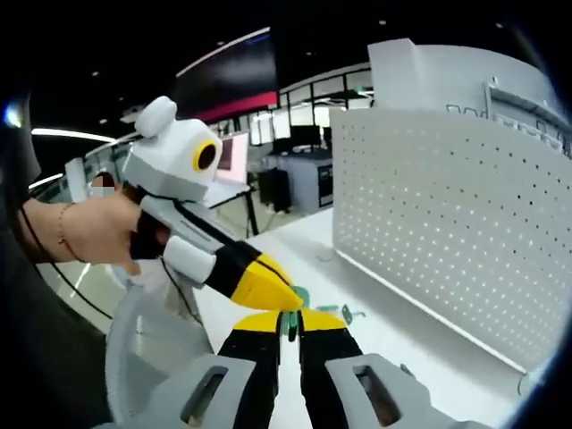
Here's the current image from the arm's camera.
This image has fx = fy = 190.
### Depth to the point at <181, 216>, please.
0.121 m, roughly.

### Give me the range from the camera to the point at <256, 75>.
Estimated at 0.507 m.

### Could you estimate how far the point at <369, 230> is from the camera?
Roughly 0.393 m from the viewpoint.

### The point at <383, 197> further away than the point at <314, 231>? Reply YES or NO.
NO

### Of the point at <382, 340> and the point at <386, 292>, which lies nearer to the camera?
The point at <382, 340> sits closer.

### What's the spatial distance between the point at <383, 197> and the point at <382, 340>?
About 0.274 m.

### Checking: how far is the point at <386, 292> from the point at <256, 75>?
That's roughly 0.759 m.

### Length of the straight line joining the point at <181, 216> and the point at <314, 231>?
Roughly 0.540 m.

